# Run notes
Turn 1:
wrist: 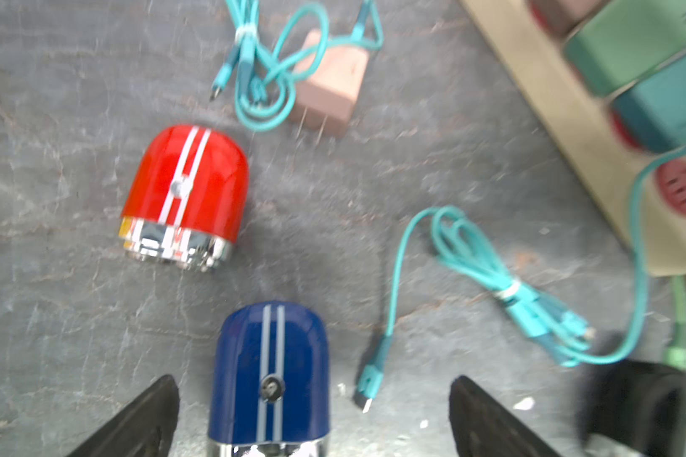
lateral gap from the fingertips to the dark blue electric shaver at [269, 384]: 20 millimeters to the left
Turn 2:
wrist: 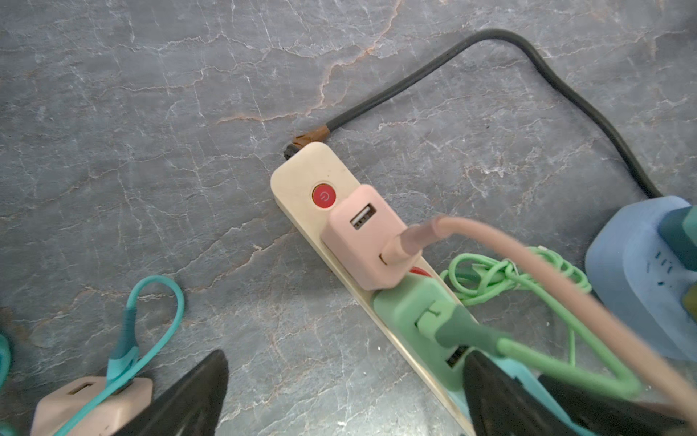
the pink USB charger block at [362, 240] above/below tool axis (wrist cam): 35 millimeters up
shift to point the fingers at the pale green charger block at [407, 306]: 25 millimeters to the right, then 15 millimeters up
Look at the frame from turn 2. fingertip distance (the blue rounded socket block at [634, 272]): 224 millimeters
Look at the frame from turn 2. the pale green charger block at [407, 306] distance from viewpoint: 99 millimeters
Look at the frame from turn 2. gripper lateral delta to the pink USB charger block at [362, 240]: 7 millimeters to the right
